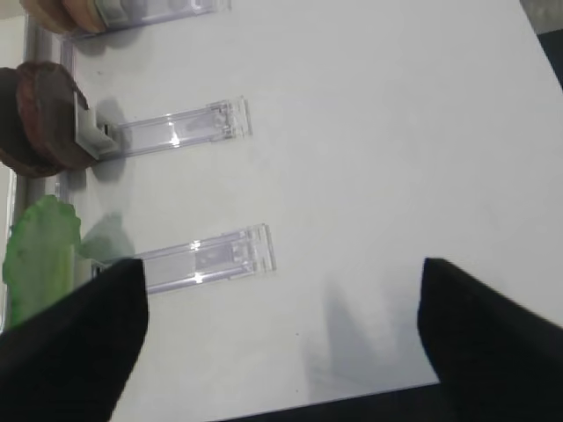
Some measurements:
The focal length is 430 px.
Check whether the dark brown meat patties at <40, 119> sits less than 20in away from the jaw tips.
yes

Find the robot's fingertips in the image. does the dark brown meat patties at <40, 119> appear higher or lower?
higher

